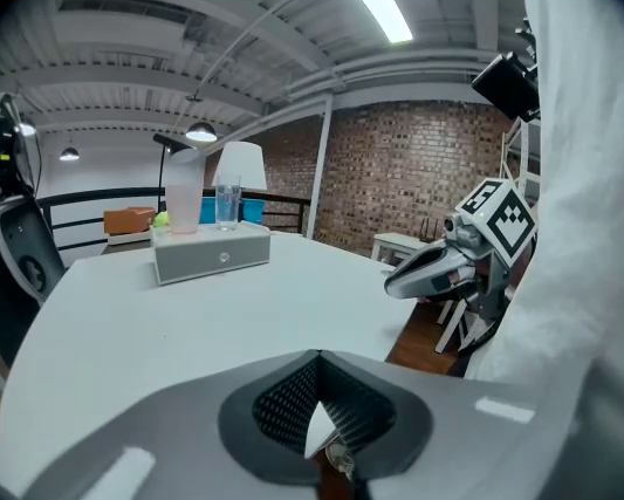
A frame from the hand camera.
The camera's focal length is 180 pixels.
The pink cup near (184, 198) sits 11.7in from the camera.
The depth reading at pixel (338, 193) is 94.6in.
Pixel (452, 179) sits 58.7in from the camera.
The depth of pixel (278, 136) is 120.4in.
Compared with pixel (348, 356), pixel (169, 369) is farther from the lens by 1.0in.
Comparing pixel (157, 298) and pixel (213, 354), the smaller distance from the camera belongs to pixel (213, 354).
